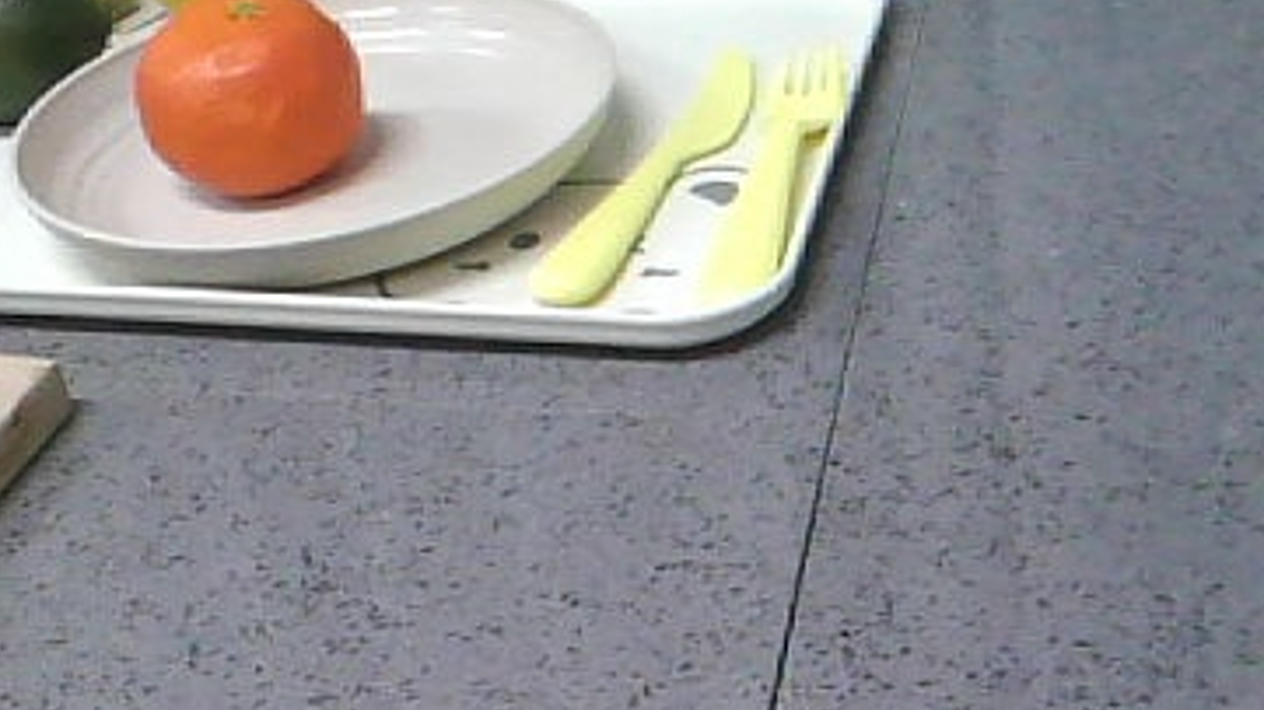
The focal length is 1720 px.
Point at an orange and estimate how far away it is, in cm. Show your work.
Location: (246, 85)
Endpoints: (134, 92), (362, 92)
Size in the image = 362 - 134 = 228 px
Real size ≈ 7.1 cm
Depth = focal length × real size / size in the image = 1720 × 7.1 / 228 = 53.6 cm
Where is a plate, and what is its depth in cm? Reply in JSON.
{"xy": [484, 78], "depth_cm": 61.7}
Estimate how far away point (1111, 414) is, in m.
0.428
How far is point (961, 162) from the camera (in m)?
0.542
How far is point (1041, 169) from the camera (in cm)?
53.2
